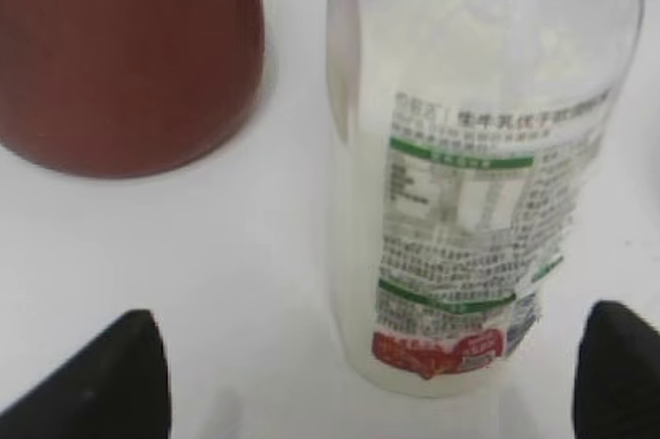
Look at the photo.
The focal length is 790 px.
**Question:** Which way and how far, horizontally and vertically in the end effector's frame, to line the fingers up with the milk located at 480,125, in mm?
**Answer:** Move 16 mm to the right and 34 mm up.

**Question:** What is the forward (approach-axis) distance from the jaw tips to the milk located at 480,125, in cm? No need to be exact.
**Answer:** 2 cm along the approach axis.

